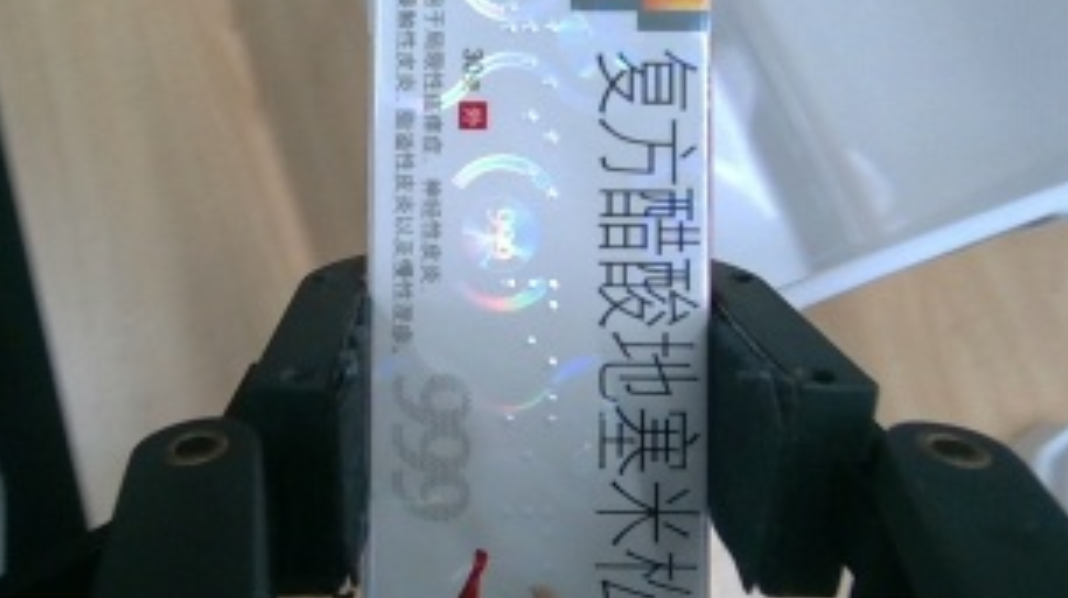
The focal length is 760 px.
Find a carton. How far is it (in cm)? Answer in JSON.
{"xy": [544, 204], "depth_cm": 8.8}
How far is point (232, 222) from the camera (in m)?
0.296
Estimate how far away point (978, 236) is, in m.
0.173
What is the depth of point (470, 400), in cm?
8.7
